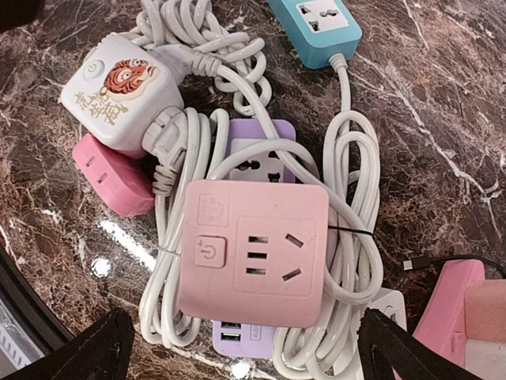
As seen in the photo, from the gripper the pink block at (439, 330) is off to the right.
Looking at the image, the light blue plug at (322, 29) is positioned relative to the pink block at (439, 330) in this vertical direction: up.
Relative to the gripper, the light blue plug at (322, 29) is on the right.
